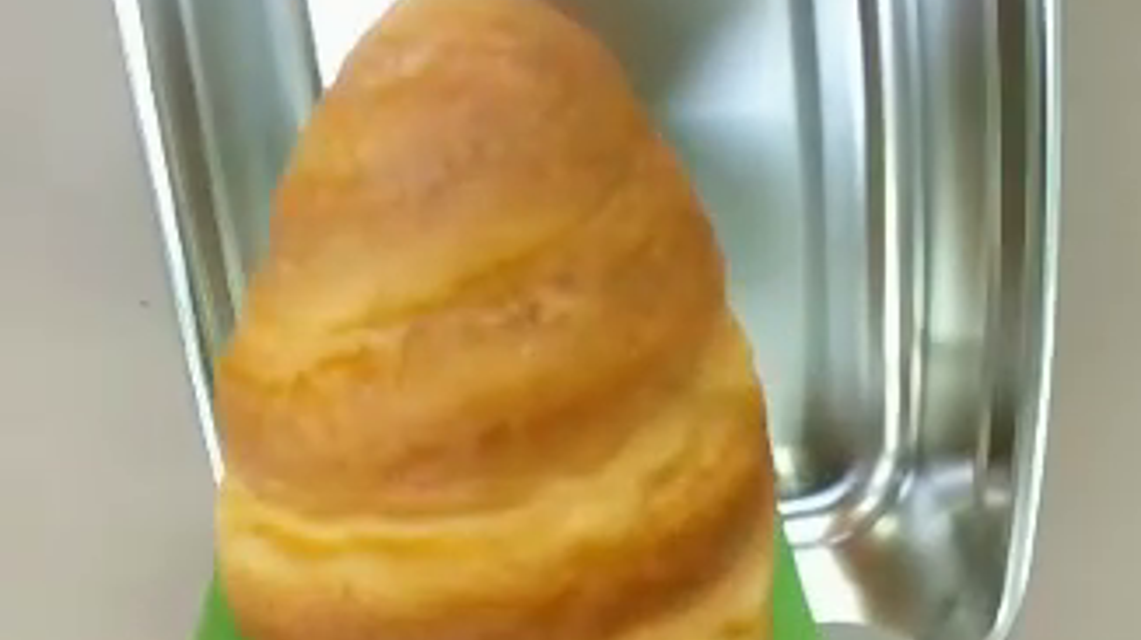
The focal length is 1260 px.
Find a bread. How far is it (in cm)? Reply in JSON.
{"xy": [495, 494], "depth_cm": 10.6}
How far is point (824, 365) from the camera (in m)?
0.24
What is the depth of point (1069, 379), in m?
0.23
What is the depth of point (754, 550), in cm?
11.4
